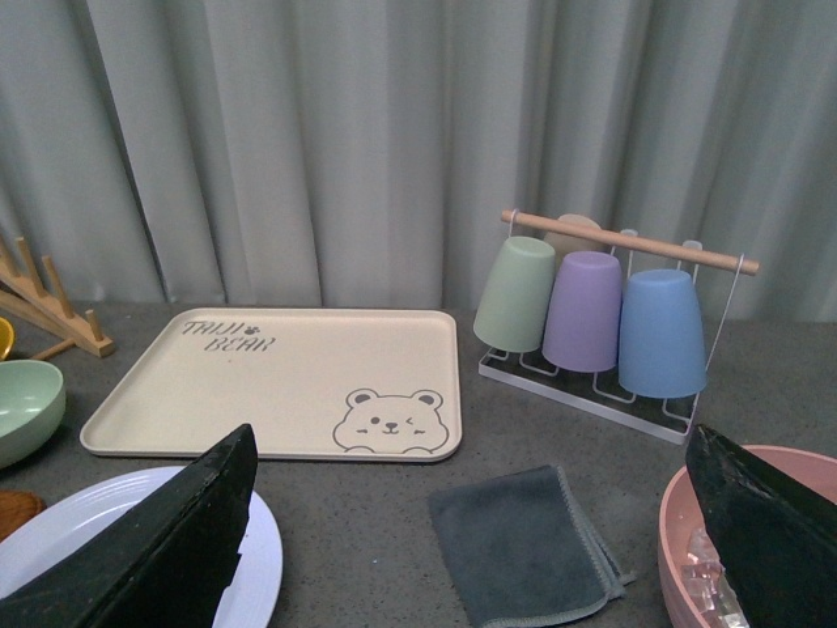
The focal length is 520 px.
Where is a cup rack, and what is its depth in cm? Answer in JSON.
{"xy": [597, 393], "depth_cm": 56.4}
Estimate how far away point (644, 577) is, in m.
0.386
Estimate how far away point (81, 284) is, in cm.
76.6
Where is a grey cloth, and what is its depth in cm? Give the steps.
Location: (527, 561)
Edges: (448, 570), (597, 533)
Size in pixels = √((597 - 448)² + (570 - 533)²) = 154 px
Actual size ≈ 12.2 cm
Depth = focal length × actual size / size in pixels = 520 × 12.2 / 154 = 41.2 cm
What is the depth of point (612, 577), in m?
0.380
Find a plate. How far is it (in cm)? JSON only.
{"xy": [68, 523], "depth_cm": 40.3}
